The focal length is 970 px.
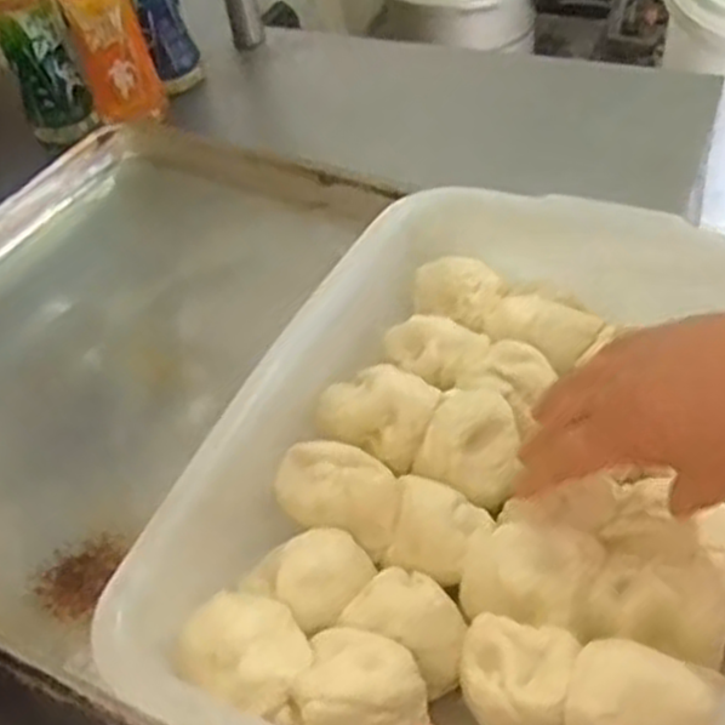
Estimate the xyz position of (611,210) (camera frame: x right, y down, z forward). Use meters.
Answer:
(0.143, -0.088, 0.549)

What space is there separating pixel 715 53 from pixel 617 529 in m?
0.979

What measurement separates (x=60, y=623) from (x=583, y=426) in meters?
0.302

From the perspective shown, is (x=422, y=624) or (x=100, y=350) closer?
(x=422, y=624)

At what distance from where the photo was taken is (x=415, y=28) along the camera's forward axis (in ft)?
5.557

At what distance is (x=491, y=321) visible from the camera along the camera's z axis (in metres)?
0.577

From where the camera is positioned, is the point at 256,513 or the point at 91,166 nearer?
the point at 256,513

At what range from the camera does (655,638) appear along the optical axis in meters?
0.417

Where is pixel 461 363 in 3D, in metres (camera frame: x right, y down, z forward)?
(0.057, 0.000, 0.560)

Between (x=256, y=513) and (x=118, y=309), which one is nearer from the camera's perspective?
(x=256, y=513)

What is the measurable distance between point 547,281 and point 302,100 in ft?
1.891

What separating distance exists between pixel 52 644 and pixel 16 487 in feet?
0.389

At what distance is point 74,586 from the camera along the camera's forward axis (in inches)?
21.68

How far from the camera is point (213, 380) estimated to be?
0.639 m

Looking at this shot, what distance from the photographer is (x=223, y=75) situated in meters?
1.107

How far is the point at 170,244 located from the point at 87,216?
3.40 inches

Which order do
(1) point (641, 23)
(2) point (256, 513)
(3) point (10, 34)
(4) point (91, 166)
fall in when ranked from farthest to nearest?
(1) point (641, 23)
(3) point (10, 34)
(4) point (91, 166)
(2) point (256, 513)

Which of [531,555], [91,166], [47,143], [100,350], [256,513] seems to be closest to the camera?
[531,555]

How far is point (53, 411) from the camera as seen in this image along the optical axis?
64.1 centimetres

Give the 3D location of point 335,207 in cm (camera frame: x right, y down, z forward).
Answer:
(-2.0, -11.8, 74.4)

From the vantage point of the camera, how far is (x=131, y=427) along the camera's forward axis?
62.6 cm

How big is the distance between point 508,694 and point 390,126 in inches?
27.16

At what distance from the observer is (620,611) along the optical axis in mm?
422
